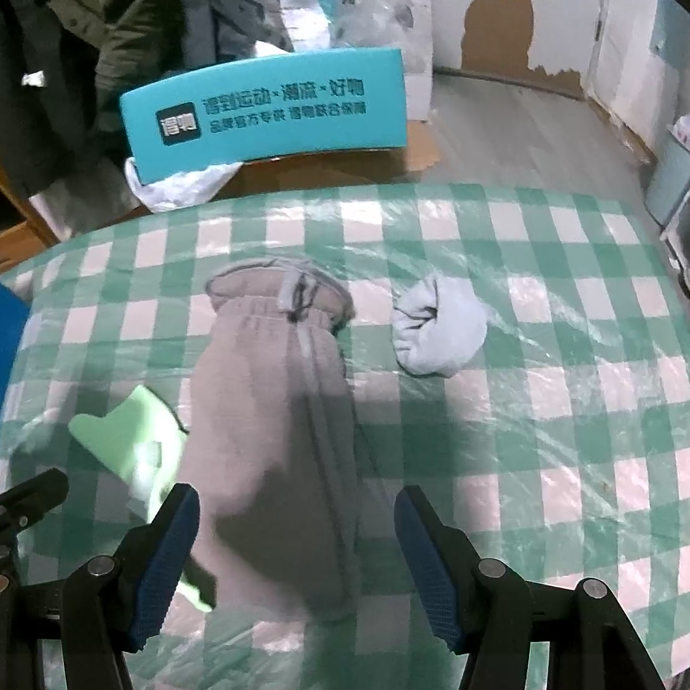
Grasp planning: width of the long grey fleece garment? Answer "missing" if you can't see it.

9.4 centimetres

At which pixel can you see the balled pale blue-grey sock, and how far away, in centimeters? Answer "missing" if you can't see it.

(439,332), 20.3 centimetres

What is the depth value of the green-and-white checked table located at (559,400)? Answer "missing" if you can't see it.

21.0 centimetres

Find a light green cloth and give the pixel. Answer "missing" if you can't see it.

(129,431)

